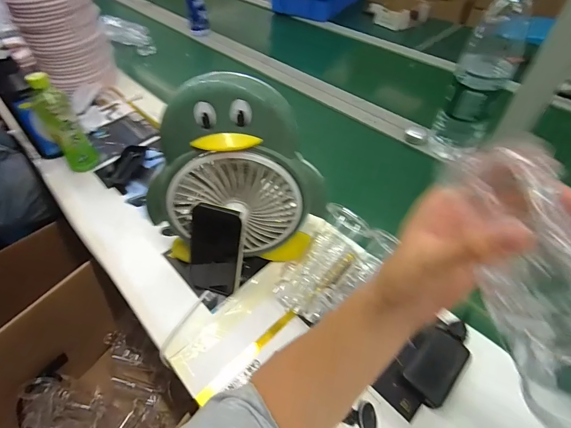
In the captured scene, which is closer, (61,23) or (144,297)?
(144,297)

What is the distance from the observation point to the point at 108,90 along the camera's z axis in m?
0.884

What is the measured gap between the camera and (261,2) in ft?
4.136

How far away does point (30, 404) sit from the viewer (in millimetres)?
660

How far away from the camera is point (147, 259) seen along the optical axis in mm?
551

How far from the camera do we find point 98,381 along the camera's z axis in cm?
84.6

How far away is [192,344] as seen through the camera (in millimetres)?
469

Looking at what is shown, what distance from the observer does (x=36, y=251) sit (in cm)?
101.7

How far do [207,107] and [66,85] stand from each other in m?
0.671

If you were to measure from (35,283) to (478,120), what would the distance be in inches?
51.33

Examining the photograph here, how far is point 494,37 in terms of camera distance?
589 mm

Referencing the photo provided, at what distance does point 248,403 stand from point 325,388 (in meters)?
0.087

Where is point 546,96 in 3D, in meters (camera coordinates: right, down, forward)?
(0.423, -0.193, 0.576)

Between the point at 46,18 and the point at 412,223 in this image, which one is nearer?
the point at 412,223

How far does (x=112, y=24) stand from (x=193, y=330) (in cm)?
109.1

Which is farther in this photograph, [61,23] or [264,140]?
[61,23]

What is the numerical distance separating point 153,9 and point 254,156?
1159 millimetres

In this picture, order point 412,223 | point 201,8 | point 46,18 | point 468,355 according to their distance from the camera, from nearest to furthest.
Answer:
1. point 412,223
2. point 468,355
3. point 46,18
4. point 201,8

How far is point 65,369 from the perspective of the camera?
766 millimetres

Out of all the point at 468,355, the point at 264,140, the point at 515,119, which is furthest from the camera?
the point at 515,119

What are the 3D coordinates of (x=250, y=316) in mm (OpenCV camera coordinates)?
(-54, 149, 495)

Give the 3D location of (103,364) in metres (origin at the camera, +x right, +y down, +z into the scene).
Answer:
(-0.482, 0.394, 0.862)

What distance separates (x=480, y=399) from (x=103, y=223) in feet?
2.032
